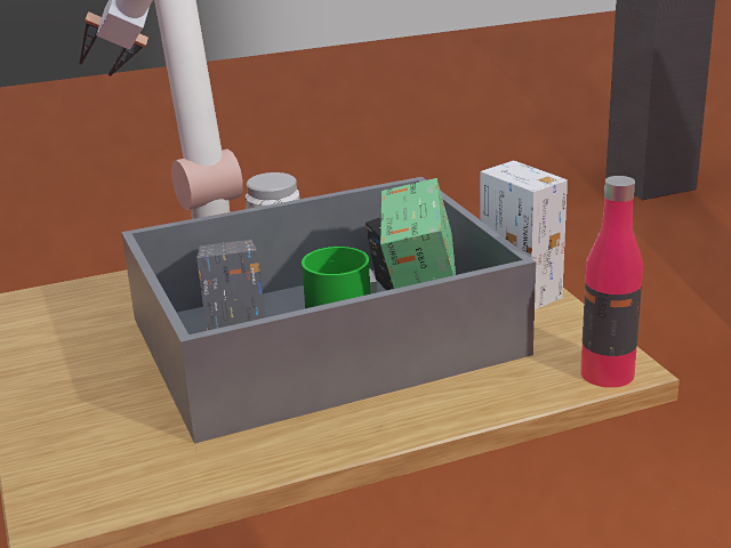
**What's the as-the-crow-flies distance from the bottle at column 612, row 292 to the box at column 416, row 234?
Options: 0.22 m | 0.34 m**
0.22 m

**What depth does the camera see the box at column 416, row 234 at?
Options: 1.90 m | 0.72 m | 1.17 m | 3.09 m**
1.17 m

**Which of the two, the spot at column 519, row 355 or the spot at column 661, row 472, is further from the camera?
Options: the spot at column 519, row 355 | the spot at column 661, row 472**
the spot at column 661, row 472

